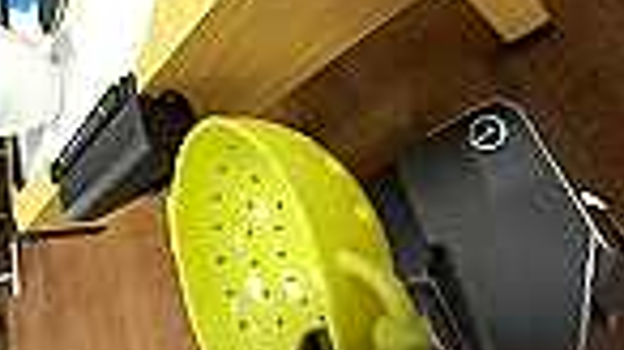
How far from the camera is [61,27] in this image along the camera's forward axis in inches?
21.15

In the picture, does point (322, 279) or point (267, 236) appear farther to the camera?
point (267, 236)

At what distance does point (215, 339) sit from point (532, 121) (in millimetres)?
585

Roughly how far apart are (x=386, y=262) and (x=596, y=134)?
2.625ft

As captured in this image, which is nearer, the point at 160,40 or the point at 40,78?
the point at 160,40

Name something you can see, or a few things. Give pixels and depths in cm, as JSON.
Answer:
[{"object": "yellow-green perforated bowl", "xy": [258, 241], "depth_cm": 20.9}]

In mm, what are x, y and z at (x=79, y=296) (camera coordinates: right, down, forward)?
(-1530, 802, 2515)

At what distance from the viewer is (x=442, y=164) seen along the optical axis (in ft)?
2.186

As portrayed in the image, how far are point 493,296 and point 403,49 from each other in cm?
67.0

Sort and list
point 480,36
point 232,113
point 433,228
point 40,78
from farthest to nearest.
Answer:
point 480,36
point 433,228
point 40,78
point 232,113

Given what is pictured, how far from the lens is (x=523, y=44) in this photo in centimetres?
82.2

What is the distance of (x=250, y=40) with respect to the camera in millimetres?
303

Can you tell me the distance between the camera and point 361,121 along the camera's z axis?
1.102m

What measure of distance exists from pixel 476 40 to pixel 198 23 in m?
0.793

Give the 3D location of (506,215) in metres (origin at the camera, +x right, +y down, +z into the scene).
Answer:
(0.293, 0.061, 0.587)

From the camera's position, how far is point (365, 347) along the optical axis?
11.4 cm

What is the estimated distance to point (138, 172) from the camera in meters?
0.362

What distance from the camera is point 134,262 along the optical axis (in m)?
1.995
